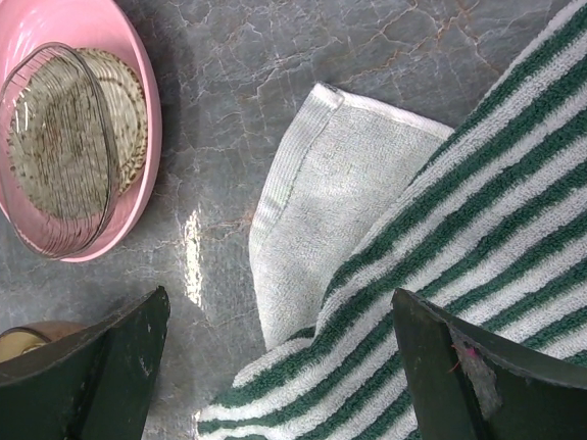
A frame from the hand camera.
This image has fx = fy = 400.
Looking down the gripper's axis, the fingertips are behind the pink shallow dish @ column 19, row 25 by 239 mm.
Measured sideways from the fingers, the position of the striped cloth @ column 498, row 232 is 96 mm to the right.
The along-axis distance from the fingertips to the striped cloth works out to 36 mm.
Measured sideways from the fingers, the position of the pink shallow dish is 195 mm to the left.
